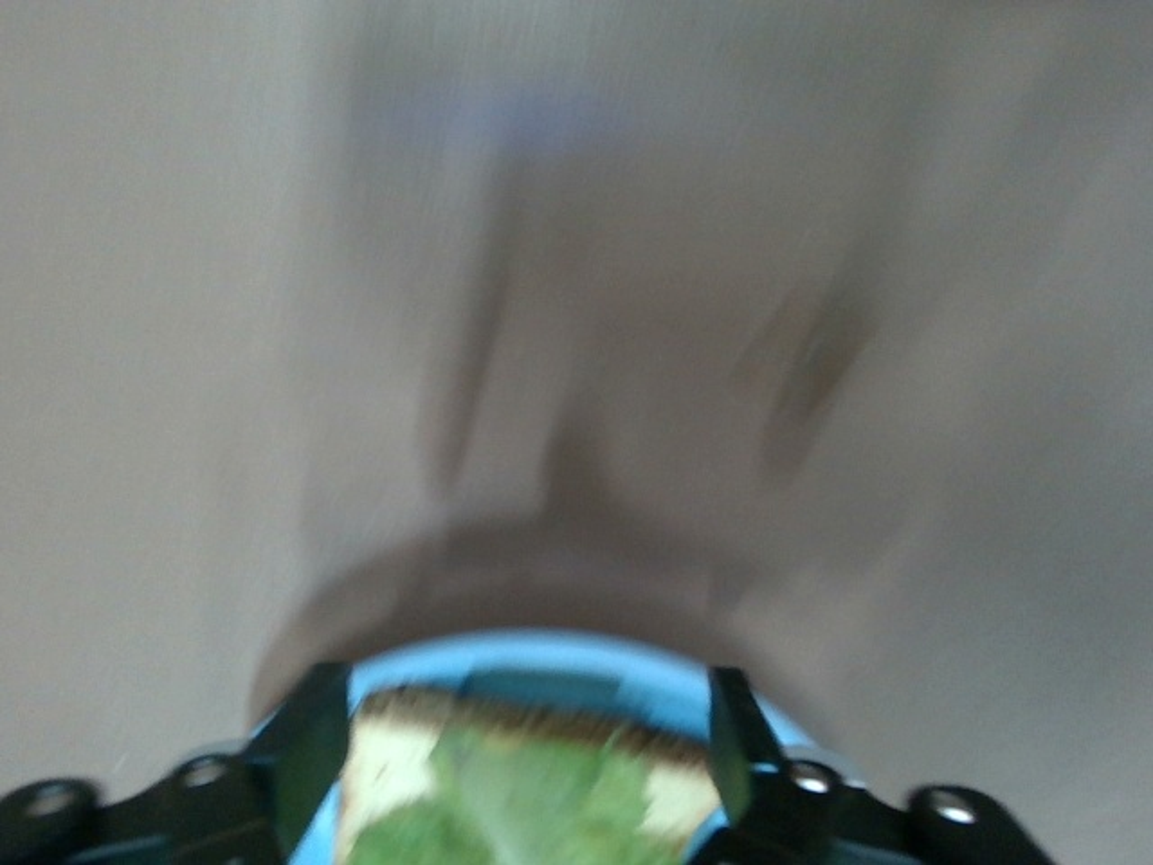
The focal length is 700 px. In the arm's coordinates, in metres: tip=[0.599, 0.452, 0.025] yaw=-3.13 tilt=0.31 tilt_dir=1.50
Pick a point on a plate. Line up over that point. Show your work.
Plate: pixel (541, 658)
Going straight down, the gripper lands at: (539, 648)
Offset right in the image ≈ 0.001 m
Offset up in the image ≈ -0.003 m
Image right, in the arm's axes = (cos(yaw), sin(yaw)) = (cos(-3.13), sin(-3.13)) = (-1.000, -0.012)
Image up, in the arm's axes = (-sin(yaw), cos(yaw)) = (0.012, -1.000)
Move = offset right * image right + offset up * image up = 0.001 * (-1.000, -0.012) + (-0.003) * (0.012, -1.000) = (-0.001, 0.003) m
Goal = tip + move = (0.599, 0.452) + (-0.001, 0.003) = (0.598, 0.455) m
Distance to move = sqrt((-0.001)^2 + 0.003^2) = 0.003 m
Lined up before moving (within 0.02 m)? 0.003 < 0.02, so yes
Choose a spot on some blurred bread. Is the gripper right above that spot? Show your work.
Blurred bread: pixel (388, 766)
Going straight down, the gripper lands at: (539, 648)
Offset right in the image ≈ -0.040 m
Offset up in the image ≈ -0.034 m
Image right, in the arm's axes = (cos(yaw), sin(yaw)) = (cos(-3.13), sin(-3.13)) = (-1.000, -0.012)
Image up, in the arm's axes = (-sin(yaw), cos(yaw)) = (0.012, -1.000)
Move = offset right * image right + offset up * image up = -0.040 * (-1.000, -0.012) + (-0.034) * (0.012, -1.000) = (0.040, 0.034) m
Goal = tip + move = (0.599, 0.452) + (0.040, 0.034) = (0.639, 0.486) m
Distance to move = sqrt(0.040^2 + 0.034^2) = 0.052 m
Lined up (within 0.02 m)? 0.052 >= 0.02, so no
